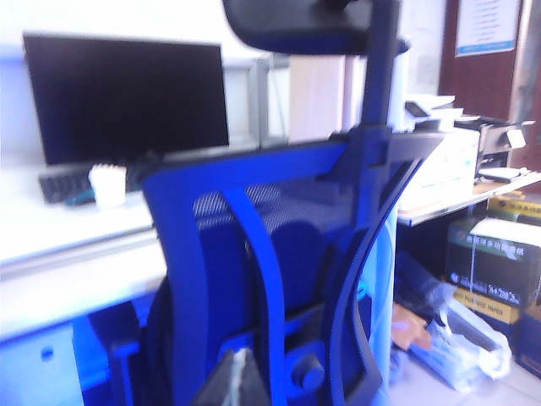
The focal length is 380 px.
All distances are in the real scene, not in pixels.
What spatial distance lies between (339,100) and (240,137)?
20.29 inches

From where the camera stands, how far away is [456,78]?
201.9cm

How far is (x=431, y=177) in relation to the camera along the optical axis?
1.15 m

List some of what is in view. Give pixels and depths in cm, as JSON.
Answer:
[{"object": "dark monitor", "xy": [127, 96], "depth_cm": 103.4}]

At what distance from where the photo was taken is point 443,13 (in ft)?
6.45

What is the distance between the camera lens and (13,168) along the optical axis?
1.03 metres

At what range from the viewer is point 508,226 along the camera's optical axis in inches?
58.17

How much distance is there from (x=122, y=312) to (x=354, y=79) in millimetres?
733

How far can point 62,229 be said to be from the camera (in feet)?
2.54

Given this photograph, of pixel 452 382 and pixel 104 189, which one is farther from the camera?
pixel 452 382

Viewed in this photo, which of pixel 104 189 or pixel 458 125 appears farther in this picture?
pixel 458 125

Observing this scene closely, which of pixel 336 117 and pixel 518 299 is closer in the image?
pixel 336 117

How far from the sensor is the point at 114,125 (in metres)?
1.03

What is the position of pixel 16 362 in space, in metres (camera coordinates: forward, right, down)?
(0.714, -0.487, 0.295)

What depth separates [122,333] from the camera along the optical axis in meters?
0.69

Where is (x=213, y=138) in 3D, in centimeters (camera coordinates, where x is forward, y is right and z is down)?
(119.5, -20.0, -20.5)

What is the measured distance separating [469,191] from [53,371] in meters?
1.25

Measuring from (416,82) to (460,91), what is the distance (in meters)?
0.25
